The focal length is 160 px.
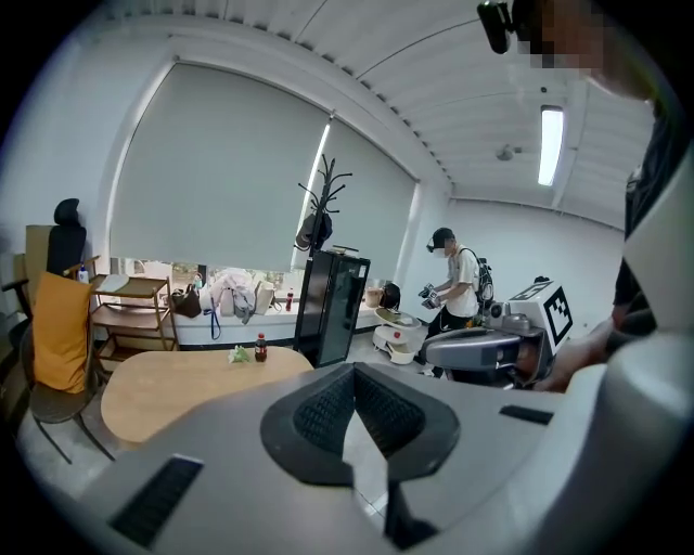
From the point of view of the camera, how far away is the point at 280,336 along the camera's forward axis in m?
1.544

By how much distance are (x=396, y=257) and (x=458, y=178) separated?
6.507ft

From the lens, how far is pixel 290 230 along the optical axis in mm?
1539

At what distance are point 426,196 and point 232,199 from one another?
269.0cm

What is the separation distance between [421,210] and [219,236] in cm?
274.6

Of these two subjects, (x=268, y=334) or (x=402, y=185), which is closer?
(x=268, y=334)

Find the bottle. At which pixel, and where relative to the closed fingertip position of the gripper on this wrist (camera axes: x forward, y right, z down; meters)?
(260, 348), offset (0.614, -0.454, 0.298)

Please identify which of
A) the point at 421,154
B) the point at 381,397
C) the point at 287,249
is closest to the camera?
the point at 381,397

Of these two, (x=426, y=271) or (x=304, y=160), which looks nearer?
(x=304, y=160)

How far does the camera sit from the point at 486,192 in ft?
7.580

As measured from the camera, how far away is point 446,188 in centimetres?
263.6

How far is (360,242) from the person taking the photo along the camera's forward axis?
2069 mm

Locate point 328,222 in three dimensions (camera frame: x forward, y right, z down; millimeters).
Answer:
(1183, -163, -420)

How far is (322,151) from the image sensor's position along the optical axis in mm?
1453

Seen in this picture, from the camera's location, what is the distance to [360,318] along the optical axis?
7.045 ft

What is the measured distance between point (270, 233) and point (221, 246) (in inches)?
18.07

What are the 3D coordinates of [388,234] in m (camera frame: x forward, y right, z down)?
(2.378, 0.588, -0.663)

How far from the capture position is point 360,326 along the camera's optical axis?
2197mm

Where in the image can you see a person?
(459, 289)
